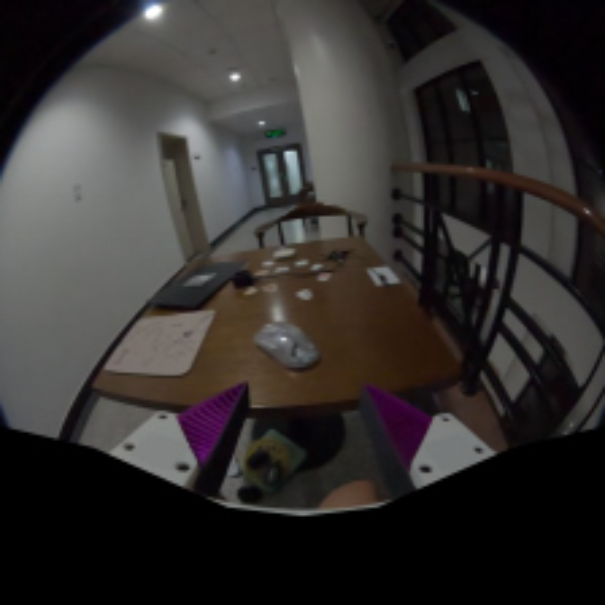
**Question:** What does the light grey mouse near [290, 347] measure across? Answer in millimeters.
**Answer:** 56 millimeters

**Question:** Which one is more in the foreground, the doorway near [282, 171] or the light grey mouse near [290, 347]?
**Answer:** The light grey mouse

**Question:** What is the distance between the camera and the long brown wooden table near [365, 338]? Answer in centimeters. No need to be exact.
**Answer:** 39 centimeters

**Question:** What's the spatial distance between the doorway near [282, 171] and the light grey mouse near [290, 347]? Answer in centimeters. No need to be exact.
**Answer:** 706 centimeters

